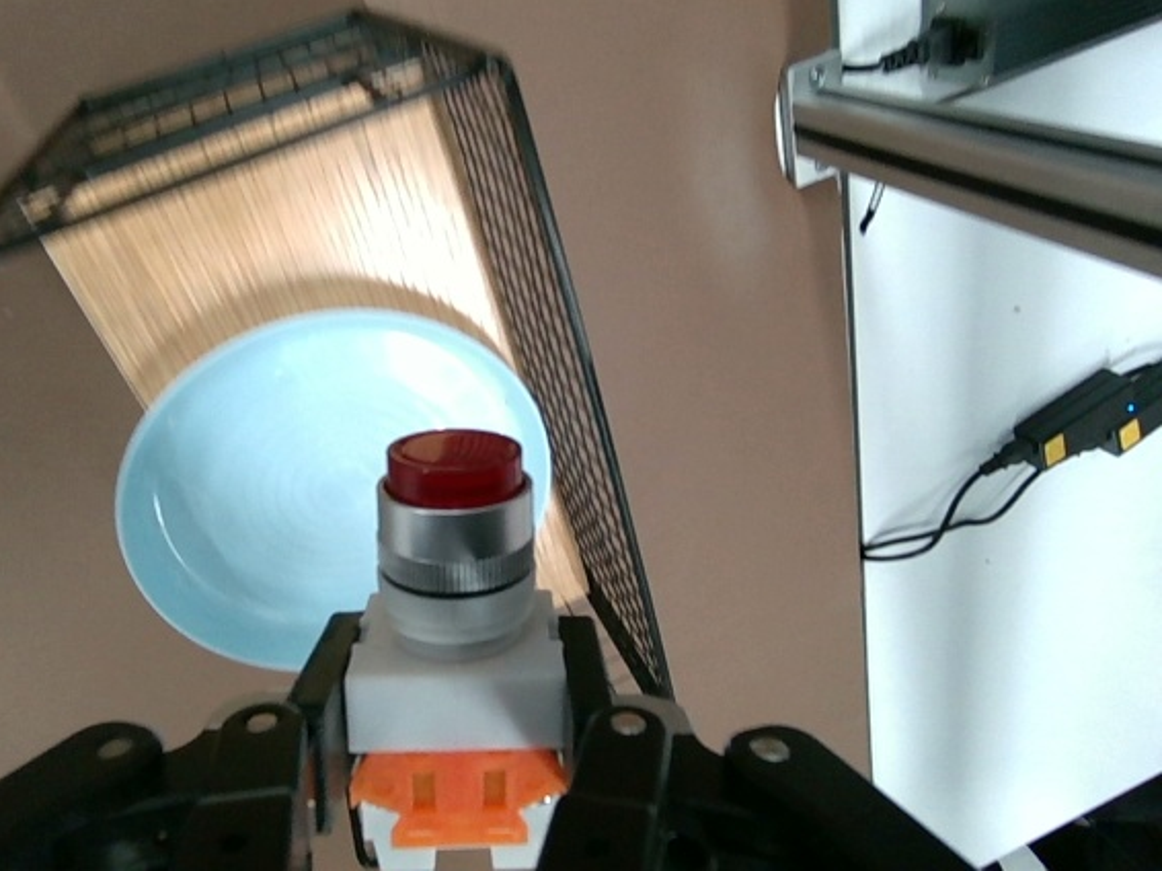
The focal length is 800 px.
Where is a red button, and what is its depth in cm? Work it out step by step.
Location: (456, 473)
Edges: (389, 469), (522, 469)
Apparent size = 522 - 389 = 133 px
Real size ≈ 2.2 cm
Depth = focal length * real size / apparent size = 800 * 2.2 / 133 = 13.2 cm
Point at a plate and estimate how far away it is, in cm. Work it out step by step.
Location: (259, 502)
Edges: (136, 584), (497, 360)
Apparent size = sqrt((497 - 136)^2 + (584 - 360)^2) = 425 px
Real size ≈ 17.8 cm
Depth = focal length * real size / apparent size = 800 * 17.8 / 425 = 33.5 cm
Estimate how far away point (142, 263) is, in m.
0.292
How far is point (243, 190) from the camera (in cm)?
29.2
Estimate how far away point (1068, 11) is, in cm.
49.5
